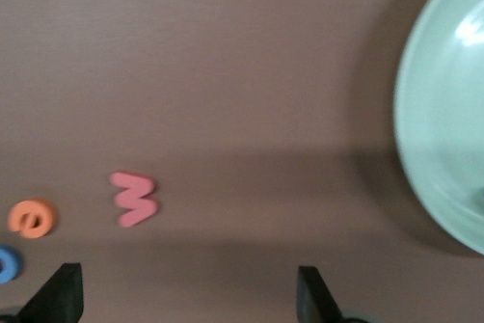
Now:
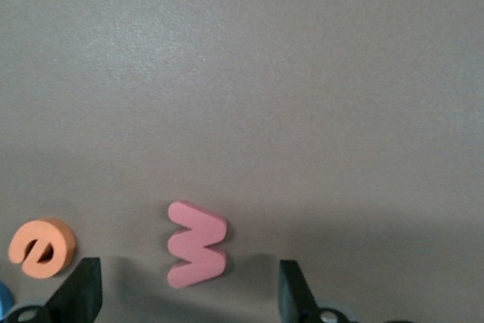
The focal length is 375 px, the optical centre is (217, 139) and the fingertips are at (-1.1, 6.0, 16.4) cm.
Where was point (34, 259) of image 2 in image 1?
[28, 227]
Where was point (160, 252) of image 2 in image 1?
[111, 206]
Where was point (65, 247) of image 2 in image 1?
[47, 215]
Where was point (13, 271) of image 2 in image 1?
[16, 237]
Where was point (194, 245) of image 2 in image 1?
[133, 198]
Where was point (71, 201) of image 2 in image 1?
[46, 183]
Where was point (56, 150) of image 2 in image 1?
[27, 150]
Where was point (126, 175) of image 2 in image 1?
[79, 160]
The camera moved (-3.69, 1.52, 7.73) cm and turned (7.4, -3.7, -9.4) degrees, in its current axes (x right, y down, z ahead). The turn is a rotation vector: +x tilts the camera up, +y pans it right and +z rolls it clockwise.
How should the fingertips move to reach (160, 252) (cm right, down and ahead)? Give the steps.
Same point in image 1: (111, 206)
Lens distortion: small
Without the rotation = (111, 206) rotated by (-7.4, 3.7, 9.4) degrees = (120, 239)
Parallax in x = 120 - 160 = -40 px
Pixels from centre = 120 - 217 = -97 px
Depth = (focal length * move right - pixels from centre * move ahead) / parallax = (375 * (-3.69) - (-97) * 7.73) / (-40) = (-1383.75 - (-749.81)) / (-40) = -633.94 / (-40) = 15.8 cm
Right of the camera = (x - centre x) * depth / focal length = (160 - 217) * 15.8 / 375 = -2.4 cm
Down from the camera = (y - centre y) * depth / focal length = (252 - 139) * 15.8 / 375 = 4.8 cm
Offset = (right, down, depth) - fingertips = (-2.4, 4.8, 15.8) - (-1.1, 6.0, 16.4) = (-1.3, -1.2, -0.6) cm
Between the fingers? maybe
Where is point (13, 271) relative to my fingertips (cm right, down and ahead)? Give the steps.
Same point in image 1: (16, 237)
Lens distortion: small
Without the rotation = (16, 237) rotated by (-7.4, 3.7, 9.4) degrees = (22, 253)
Parallax in y = 253 - 271 = -18 px
Pixels from centre = 253 - 139 = 114 px
Depth = (focal length * move down - pixels from centre * move ahead) / parallax = (375 * 1.52 - 114 * 7.73) / (-18) = (570 - 881.22) / (-18) = -311.22 / (-18) = 17.3 cm
Right of the camera = (x - centre x) * depth / focal length = (13 - 217) * 17.3 / 375 = -9.4 cm
Down from the camera = (y - centre y) * depth / focal length = (271 - 139) * 17.3 / 375 = 6.1 cm
Offset = (right, down, depth) - fingertips = (-9.4, 6.1, 17.3) - (-1.1, 6.0, 16.4) = (-8.3, 0.1, 0.9) cm
Between the fingers? no
